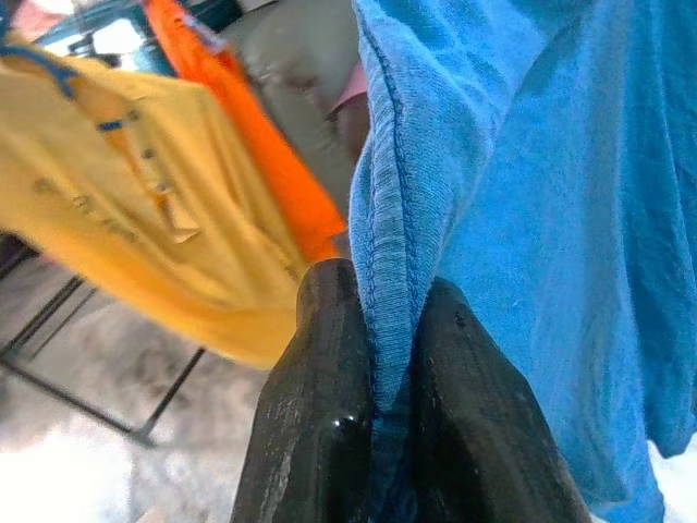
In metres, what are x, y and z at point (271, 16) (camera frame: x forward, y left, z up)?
(0.907, 0.164, 0.513)

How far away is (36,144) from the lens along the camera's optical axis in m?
0.510

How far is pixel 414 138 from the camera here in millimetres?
75

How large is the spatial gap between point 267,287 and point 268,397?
2.045 feet

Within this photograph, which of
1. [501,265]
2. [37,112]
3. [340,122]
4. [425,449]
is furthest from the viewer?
[340,122]

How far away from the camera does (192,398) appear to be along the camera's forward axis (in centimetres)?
103.1

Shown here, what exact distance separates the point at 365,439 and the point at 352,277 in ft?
0.092

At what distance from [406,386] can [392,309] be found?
0.012 m

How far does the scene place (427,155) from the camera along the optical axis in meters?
0.074

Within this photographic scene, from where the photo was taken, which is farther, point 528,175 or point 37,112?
point 37,112

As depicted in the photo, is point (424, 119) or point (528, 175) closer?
point (424, 119)

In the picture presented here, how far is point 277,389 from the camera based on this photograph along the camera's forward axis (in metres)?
0.062

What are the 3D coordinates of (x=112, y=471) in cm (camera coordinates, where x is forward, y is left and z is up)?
(97.1, 53.2, -46.9)

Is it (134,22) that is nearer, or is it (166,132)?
(166,132)

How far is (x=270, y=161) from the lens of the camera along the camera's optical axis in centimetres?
62.7

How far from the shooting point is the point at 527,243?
133mm

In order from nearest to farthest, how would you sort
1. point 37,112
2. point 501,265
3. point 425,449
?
point 425,449, point 501,265, point 37,112

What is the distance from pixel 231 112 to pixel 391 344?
576 mm

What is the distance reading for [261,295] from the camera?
2.239 ft

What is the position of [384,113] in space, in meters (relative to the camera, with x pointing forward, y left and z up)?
(0.077, -0.006, 0.026)

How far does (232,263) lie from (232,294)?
6.1 centimetres

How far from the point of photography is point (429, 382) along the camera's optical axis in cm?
6.3

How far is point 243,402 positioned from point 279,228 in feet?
1.637
